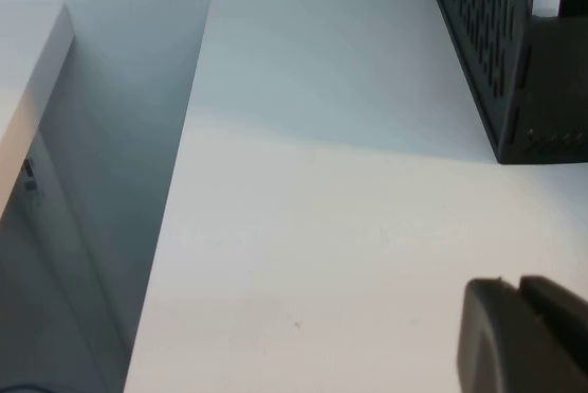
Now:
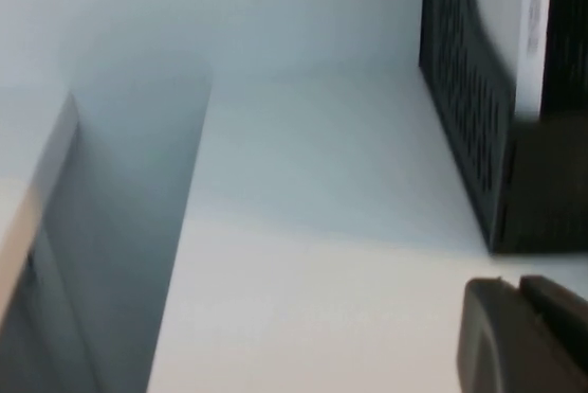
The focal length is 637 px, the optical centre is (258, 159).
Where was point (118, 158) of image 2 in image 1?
[117, 73]
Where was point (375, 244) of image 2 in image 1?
[382, 153]
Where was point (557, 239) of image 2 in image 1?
[567, 147]
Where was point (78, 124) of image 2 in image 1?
[74, 39]
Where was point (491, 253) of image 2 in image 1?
[499, 161]
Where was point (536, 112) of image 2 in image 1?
[554, 14]
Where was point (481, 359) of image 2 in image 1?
on the gripper
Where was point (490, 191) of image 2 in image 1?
[501, 98]
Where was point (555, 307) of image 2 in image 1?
on the gripper
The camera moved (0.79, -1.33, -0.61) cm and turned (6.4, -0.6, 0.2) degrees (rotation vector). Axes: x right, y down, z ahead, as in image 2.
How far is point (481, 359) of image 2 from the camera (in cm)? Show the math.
Same point in image 1: it moves with the camera, so can't triangulate
Depth by eye ≈ 9.9 cm
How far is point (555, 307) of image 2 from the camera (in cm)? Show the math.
Same point in image 1: it moves with the camera, so can't triangulate
Depth by eye ≈ 9.6 cm
